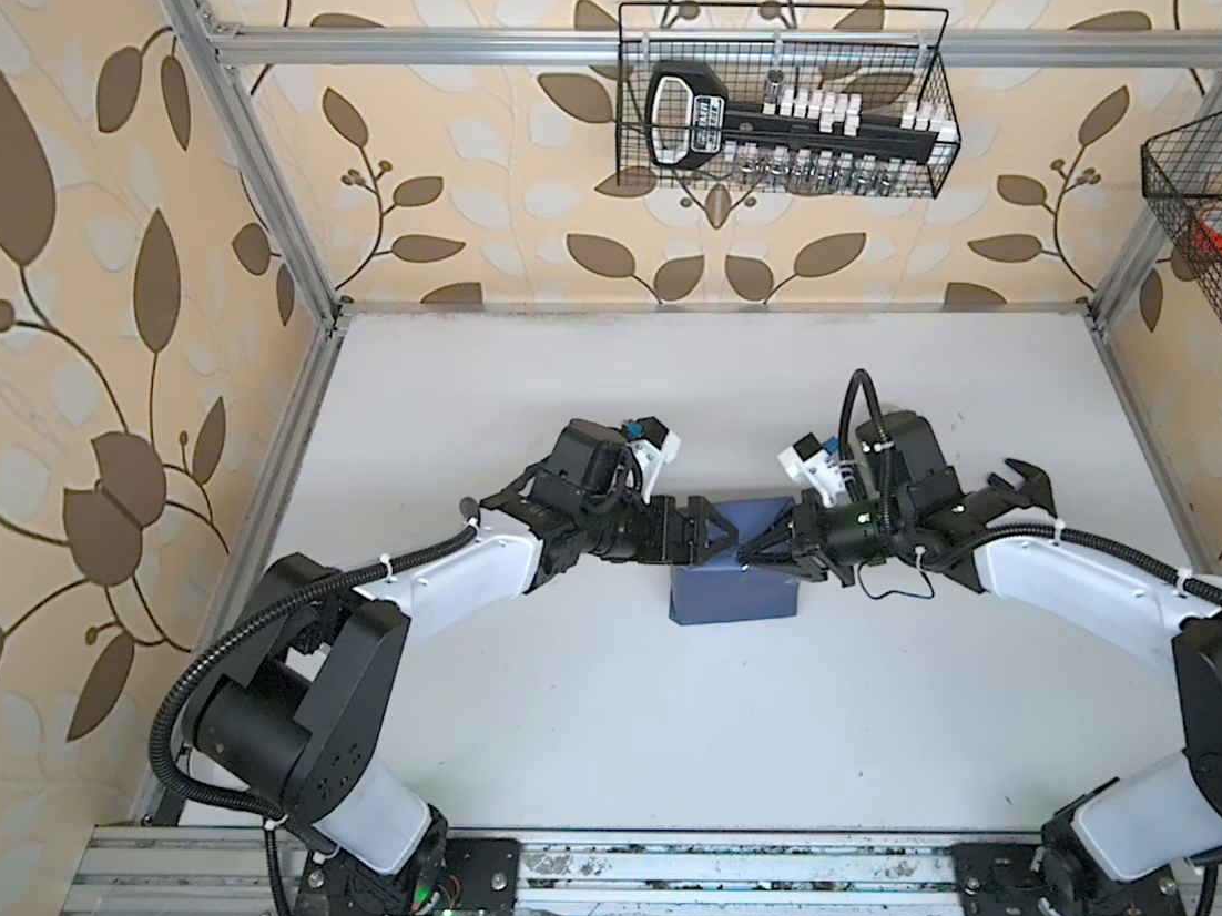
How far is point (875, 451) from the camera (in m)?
0.700
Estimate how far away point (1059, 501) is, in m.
1.006
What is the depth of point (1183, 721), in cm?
47.8
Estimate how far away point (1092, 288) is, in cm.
123.5
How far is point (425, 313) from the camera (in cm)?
123.6
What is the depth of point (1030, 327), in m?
1.210
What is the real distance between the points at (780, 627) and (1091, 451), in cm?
48.9
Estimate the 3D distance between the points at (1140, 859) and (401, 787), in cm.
54.4
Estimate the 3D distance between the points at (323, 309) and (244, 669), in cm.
86.9
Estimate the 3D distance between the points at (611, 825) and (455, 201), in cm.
79.0
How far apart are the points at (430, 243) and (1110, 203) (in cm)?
94.9
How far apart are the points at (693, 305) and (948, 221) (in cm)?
38.7
